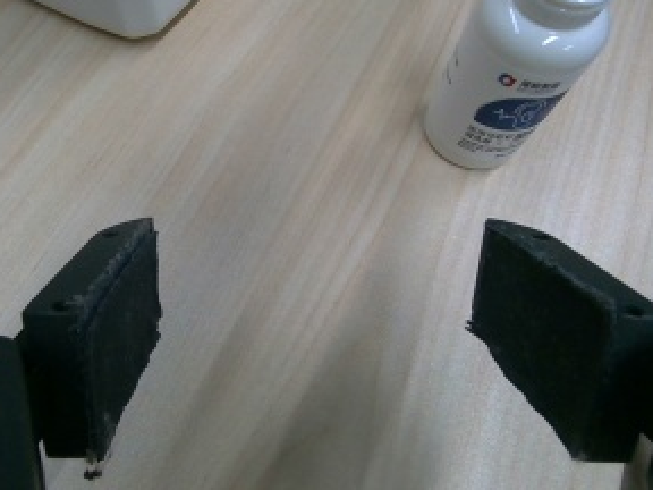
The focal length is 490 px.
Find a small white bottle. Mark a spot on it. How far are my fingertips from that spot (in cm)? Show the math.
Where the fingertips would meet: at (316, 250), depth ≈ 11.4 cm
Small white bottle: at (520, 71), depth ≈ 11.4 cm
Ahead = object depth - fingertip depth = 11.4 - 11.4 = 0.0 cm
Right of the fingertips ≈ 4.8 cm
Down from the fingertips ≈ -4.2 cm
Straight-line distance = √(ahead² + right² + down²) = √(0.0² + 4.8² + (-4.2)²) = 6.4 cm
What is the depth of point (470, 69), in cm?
12.5
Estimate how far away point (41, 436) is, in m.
0.069
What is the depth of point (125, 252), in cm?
8.4
